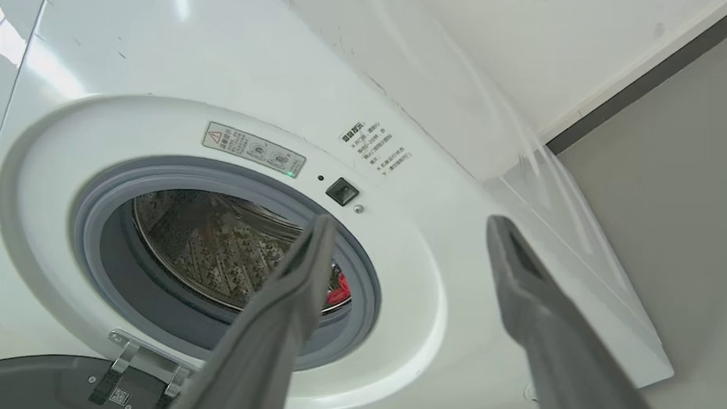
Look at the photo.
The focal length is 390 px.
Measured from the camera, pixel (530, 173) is 491 mm away.
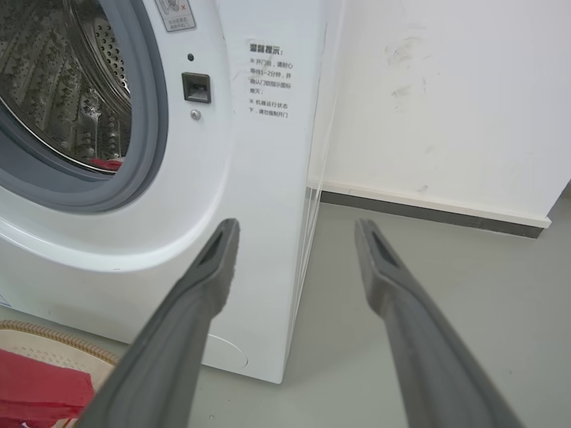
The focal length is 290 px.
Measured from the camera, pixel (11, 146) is 388 mm away.
